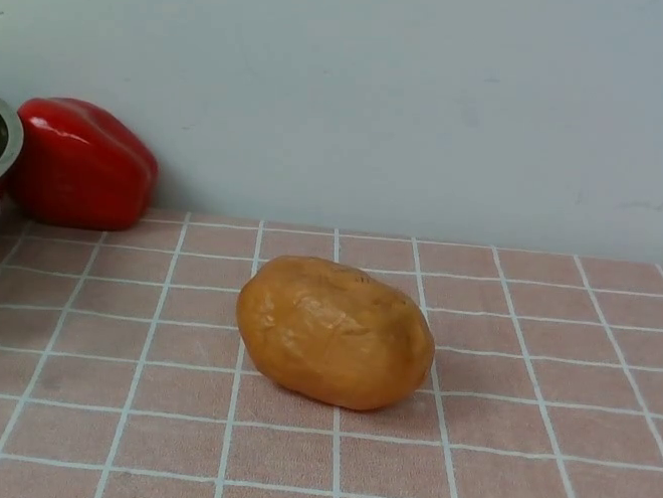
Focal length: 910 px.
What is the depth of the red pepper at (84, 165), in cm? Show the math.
True span ~ 7.5 cm
Edges: (75, 227), (93, 105)
Span in pixels = sqrt((93 - 75)**2 + (227 - 105)**2) = 123 px
Depth = focal length * true span / span in pixels = 910 * 7.5 / 123 = 55.5 cm
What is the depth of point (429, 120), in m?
0.538
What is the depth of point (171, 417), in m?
0.410
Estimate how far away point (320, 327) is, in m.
0.395
